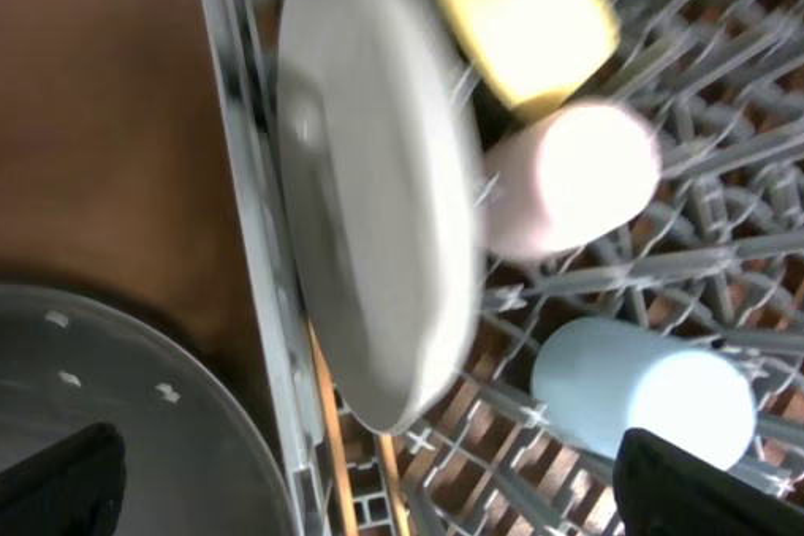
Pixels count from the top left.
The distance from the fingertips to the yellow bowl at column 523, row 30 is 20 cm.
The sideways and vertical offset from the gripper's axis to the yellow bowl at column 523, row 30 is 7 cm right and 7 cm up.
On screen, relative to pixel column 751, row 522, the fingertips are higher.
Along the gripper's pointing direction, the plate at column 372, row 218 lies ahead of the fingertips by 9 cm.
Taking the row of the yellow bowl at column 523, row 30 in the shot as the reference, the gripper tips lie below it.
